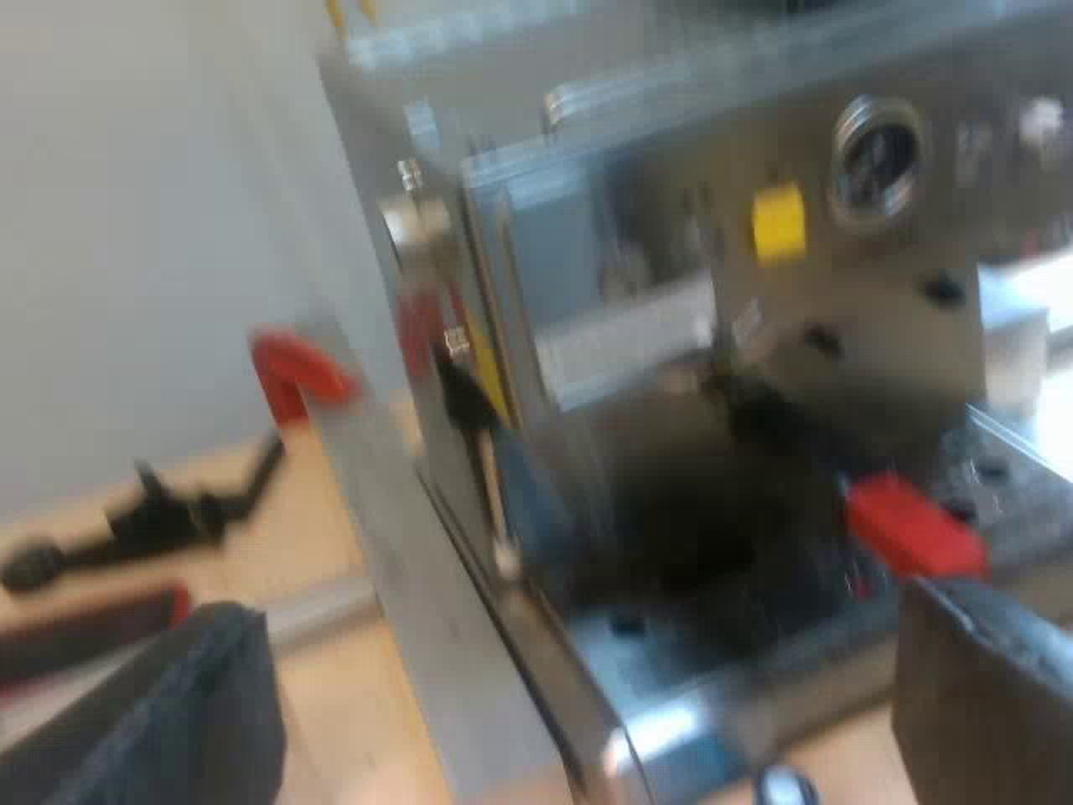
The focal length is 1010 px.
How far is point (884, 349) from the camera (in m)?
0.573
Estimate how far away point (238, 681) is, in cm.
10.8
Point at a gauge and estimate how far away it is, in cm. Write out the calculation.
Location: (877, 163)
Edge pixels: (872, 230), (883, 99)
Size in the image = √((883 - 872)² + (230 - 99)²) = 131 px
Physical size ≈ 4.7 cm
Distance from the camera = focal length × physical size / size in the image = 1010 × 4.7 / 131 = 36.2 cm
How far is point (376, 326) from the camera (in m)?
0.905
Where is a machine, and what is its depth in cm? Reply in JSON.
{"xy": [688, 309], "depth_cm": 36.3}
